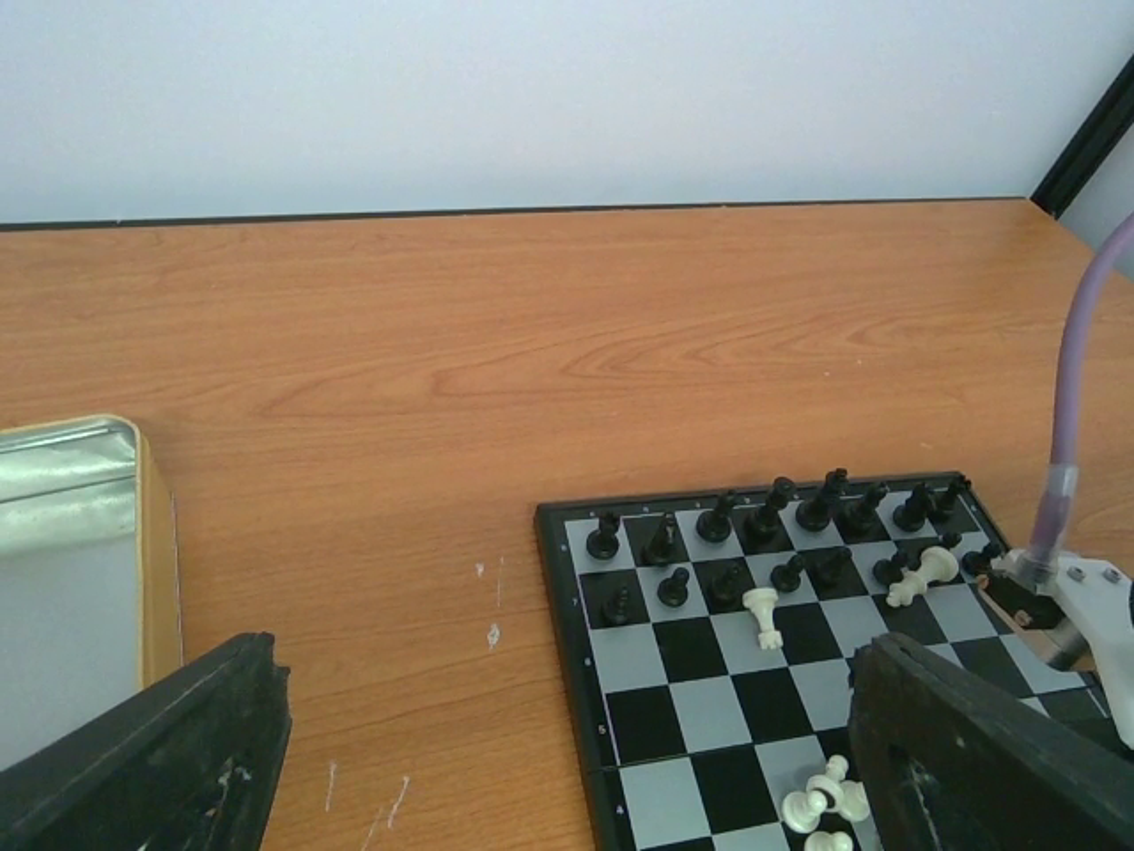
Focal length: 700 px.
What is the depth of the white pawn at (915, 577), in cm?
39.7
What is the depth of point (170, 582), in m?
0.333
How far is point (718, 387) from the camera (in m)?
0.495
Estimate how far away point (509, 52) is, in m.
0.541
